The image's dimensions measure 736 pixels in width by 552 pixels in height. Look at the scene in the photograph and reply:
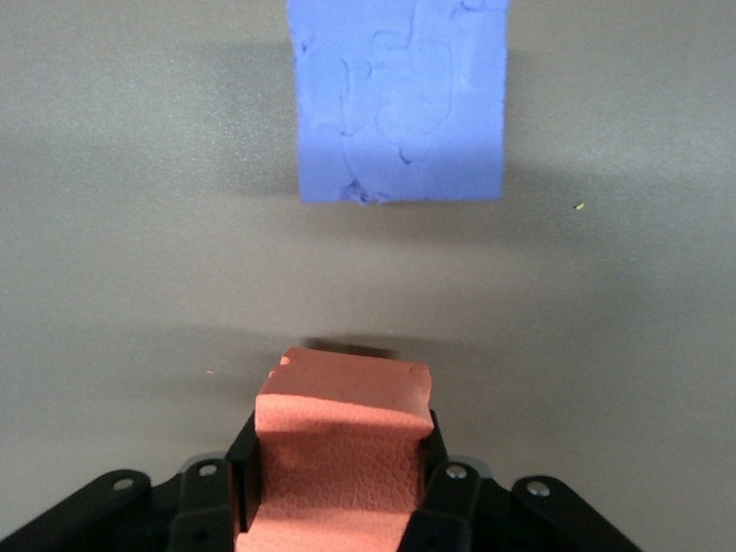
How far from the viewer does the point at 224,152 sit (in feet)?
0.61

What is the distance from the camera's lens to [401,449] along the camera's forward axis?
14.1cm

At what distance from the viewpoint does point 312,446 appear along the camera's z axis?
14.1cm

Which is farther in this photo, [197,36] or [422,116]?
[197,36]

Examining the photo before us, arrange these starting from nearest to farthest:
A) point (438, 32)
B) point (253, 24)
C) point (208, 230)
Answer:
point (438, 32) < point (253, 24) < point (208, 230)

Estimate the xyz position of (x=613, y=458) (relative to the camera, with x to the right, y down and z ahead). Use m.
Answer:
(0.122, 0.090, 0.223)

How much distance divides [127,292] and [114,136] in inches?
2.67

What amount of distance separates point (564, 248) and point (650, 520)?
0.16 metres

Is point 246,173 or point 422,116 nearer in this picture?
point 422,116

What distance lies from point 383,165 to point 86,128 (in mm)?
135

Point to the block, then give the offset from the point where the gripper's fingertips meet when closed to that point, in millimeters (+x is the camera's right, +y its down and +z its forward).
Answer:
(342,455), offset (1, -7, -23)

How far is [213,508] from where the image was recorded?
9.6 centimetres

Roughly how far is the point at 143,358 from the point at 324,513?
12.0cm

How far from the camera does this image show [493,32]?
0.403 ft

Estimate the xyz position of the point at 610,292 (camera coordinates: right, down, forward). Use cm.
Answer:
(10.9, 0.5, 20.2)

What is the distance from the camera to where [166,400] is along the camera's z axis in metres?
0.21

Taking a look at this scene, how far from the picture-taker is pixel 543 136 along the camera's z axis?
186 mm

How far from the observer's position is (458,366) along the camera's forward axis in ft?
0.69
